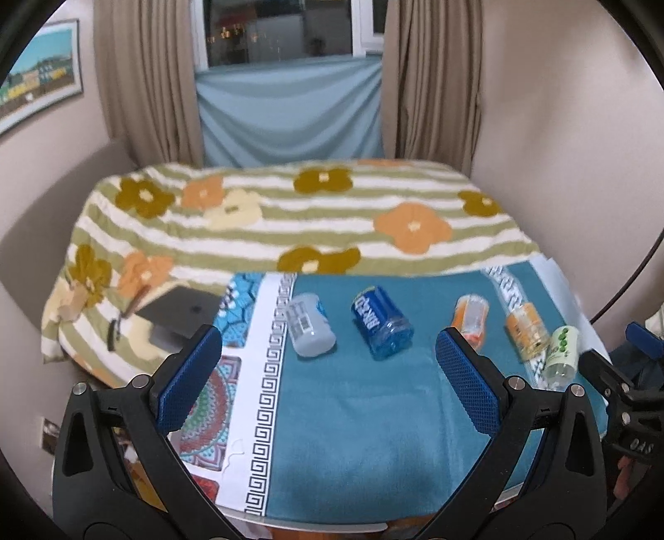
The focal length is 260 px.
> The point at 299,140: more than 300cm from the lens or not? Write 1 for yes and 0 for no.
0
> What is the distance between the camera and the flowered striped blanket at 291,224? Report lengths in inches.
35.4in.
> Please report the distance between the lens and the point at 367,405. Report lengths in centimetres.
29.3cm.
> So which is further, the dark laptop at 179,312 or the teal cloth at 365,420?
The dark laptop.
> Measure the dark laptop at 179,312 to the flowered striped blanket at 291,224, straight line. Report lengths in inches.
19.3in.
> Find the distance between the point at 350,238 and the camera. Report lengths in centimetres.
83.9cm.
